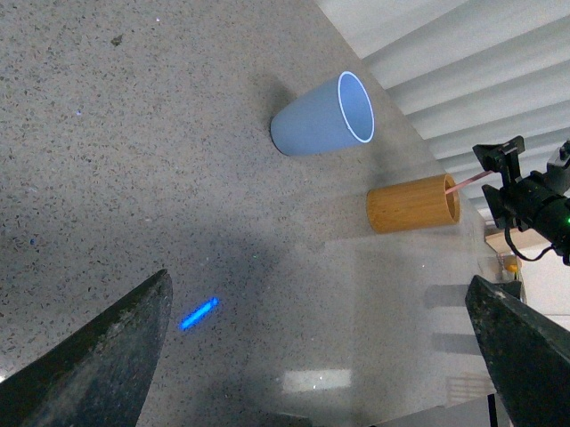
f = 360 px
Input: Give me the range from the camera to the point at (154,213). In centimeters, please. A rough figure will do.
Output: 29 cm
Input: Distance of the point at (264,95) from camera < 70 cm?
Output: Yes
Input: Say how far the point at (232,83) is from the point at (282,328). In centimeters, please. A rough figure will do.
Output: 27 cm
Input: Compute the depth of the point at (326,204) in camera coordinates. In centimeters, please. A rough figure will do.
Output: 50 cm
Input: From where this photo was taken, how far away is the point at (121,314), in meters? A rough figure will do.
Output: 0.08 m
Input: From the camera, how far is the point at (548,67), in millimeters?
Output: 653 mm
